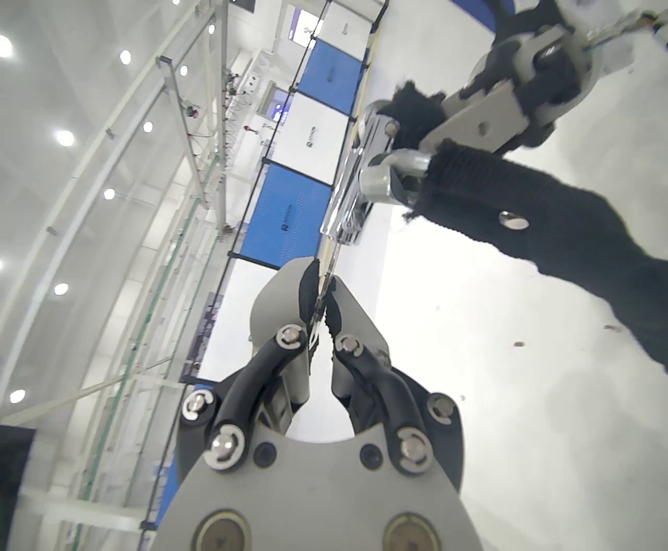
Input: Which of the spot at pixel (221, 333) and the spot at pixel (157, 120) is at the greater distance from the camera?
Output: The spot at pixel (157, 120) is the more distant one.
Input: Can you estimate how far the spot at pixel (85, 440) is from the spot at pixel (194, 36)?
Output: Roughly 6.49 m.
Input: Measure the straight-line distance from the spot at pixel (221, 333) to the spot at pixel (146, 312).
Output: Roughly 2.66 m in a straight line.
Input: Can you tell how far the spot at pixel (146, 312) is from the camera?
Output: About 4.51 m from the camera.
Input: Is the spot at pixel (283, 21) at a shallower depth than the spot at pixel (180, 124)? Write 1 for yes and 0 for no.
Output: 0
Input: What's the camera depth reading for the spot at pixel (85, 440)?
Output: 3.52 m from the camera.
